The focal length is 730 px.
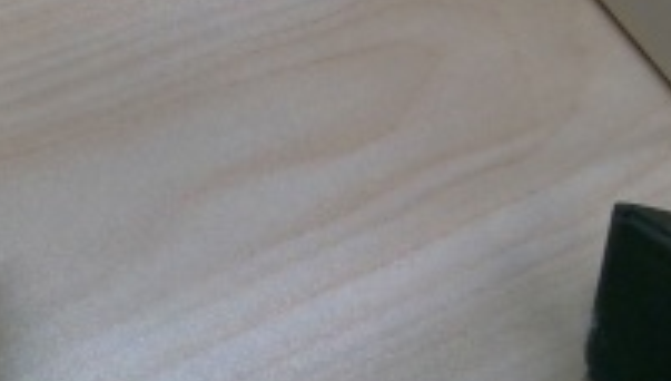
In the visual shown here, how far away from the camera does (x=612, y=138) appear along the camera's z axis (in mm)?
124

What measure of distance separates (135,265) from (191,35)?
0.043 metres

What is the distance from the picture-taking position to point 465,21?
132 millimetres

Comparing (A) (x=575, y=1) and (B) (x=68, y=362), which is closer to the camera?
(B) (x=68, y=362)

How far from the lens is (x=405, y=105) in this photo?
121mm

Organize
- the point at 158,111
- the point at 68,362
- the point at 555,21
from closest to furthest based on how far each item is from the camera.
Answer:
the point at 68,362 < the point at 158,111 < the point at 555,21

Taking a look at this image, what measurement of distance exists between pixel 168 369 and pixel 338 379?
2.3 centimetres

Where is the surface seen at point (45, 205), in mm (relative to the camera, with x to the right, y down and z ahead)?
(-43, 2, 102)

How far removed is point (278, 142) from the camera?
0.114 metres

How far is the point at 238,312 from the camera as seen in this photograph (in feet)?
0.328

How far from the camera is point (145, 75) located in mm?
116

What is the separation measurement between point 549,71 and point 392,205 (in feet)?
0.126

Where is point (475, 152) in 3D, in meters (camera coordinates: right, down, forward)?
(0.021, -0.006, 0.119)

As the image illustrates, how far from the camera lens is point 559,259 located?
4.44 inches

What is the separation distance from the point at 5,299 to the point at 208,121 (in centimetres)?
4.1

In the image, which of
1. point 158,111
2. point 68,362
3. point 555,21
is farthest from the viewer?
point 555,21

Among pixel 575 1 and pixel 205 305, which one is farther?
pixel 575 1

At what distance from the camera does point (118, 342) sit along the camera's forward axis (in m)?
0.095

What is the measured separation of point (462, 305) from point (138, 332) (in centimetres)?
4.5

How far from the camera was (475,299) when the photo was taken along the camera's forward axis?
0.107m

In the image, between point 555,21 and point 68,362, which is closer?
point 68,362

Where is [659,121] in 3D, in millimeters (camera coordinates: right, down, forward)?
(50, -11, 127)

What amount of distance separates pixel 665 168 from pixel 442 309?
0.044 meters
